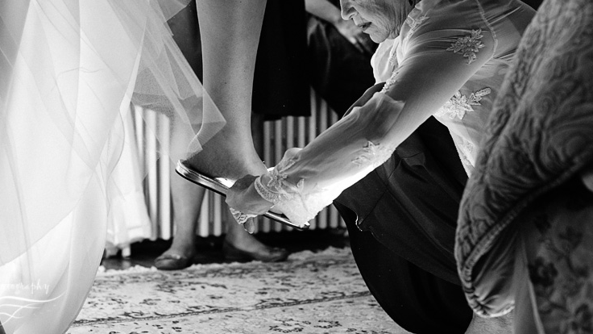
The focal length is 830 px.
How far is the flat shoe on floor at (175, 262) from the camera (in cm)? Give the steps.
Opposite edges: (154, 262), (192, 263)
Real size ≈ 10.2 cm
Apparent size = √((192 - 154)² + (263 - 262)²) = 38 px
Depth = focal length × real size / apparent size = 830 × 10.2 / 38 = 222.8 cm
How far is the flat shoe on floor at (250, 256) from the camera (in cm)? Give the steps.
Opposite edges: (222, 250), (288, 255)
Real size ≈ 18.4 cm
Apparent size = √((288 - 222)² + (255 - 250)²) = 66 px
Depth = focal length × real size / apparent size = 830 × 18.4 / 66 = 231.4 cm
